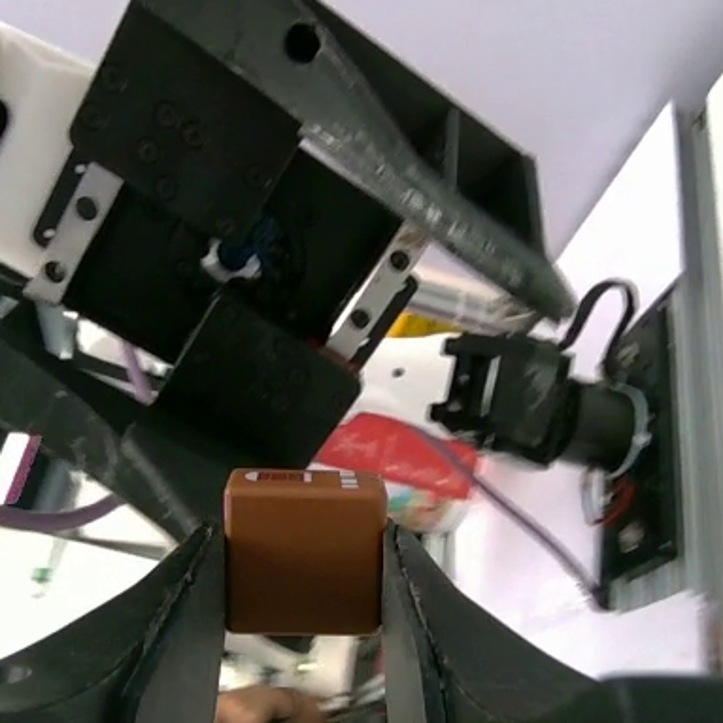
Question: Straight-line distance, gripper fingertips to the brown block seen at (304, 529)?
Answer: 1.4 cm

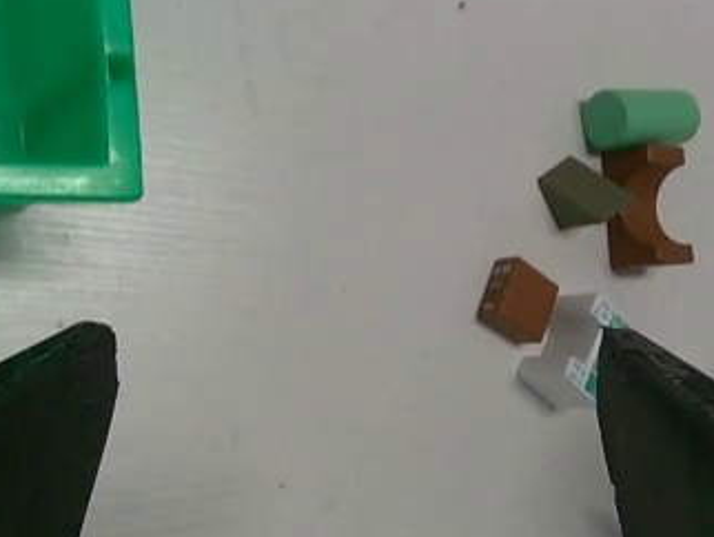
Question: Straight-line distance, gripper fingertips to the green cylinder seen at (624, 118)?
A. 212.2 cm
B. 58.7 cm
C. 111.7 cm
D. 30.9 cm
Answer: D

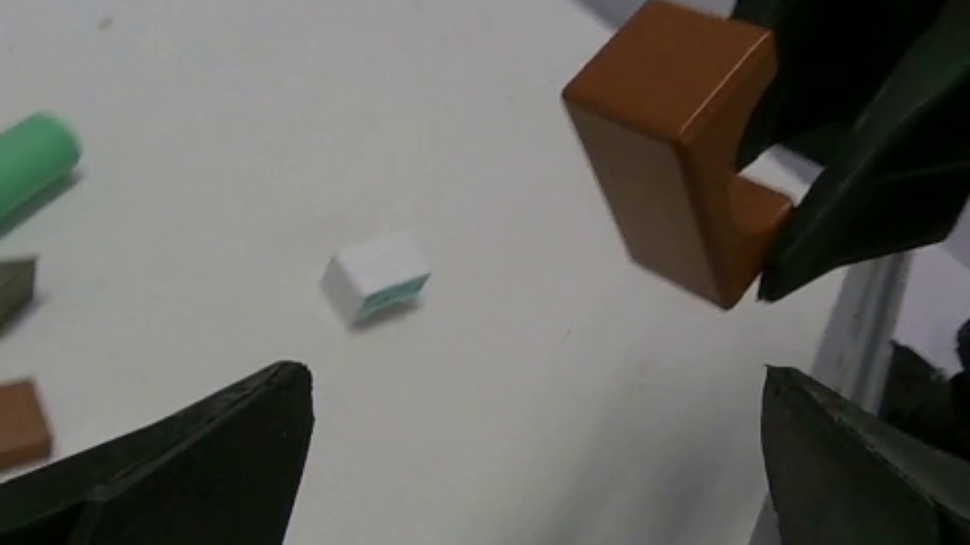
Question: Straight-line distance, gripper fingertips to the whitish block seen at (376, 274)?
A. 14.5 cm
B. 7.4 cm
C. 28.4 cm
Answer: C

